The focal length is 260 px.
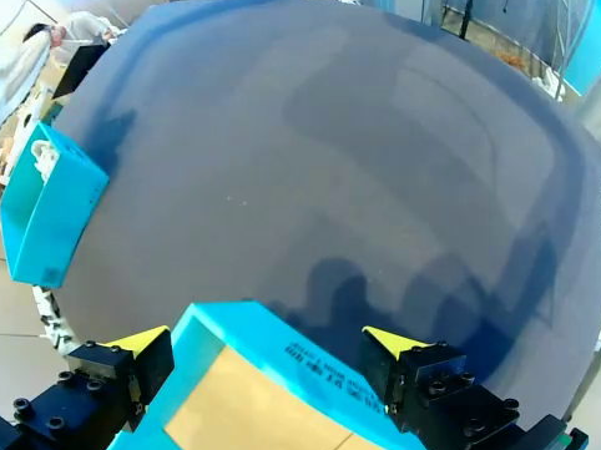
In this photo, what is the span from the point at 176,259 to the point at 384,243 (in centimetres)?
30.0

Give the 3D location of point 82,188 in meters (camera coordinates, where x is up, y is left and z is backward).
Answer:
(0.078, 0.431, -0.392)

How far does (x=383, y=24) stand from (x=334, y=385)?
62.2 cm

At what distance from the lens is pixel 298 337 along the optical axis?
0.289 meters

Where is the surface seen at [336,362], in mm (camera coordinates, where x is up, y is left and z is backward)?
(-157, -45, -275)

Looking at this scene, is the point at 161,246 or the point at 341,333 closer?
the point at 341,333

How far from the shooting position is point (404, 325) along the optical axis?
0.290 metres

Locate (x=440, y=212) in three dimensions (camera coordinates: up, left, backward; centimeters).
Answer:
(1.7, -18.7, -31.5)

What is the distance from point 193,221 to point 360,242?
245 millimetres

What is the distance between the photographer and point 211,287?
0.347 metres

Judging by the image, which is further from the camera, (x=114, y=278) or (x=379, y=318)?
(x=114, y=278)

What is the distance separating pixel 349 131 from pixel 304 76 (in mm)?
143

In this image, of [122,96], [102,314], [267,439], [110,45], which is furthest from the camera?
[110,45]

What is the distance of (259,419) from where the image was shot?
0.284 m

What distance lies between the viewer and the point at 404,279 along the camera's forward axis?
304 mm

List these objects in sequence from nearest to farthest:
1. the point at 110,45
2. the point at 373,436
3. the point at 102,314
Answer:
the point at 373,436 → the point at 102,314 → the point at 110,45

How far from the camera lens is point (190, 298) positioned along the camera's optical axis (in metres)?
0.349

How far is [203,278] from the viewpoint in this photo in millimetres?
352

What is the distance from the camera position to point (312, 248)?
0.335 metres

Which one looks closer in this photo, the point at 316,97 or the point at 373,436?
the point at 373,436

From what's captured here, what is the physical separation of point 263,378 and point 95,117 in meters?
0.777

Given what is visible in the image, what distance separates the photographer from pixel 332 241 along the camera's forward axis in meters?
0.333

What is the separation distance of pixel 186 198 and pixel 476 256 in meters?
0.436
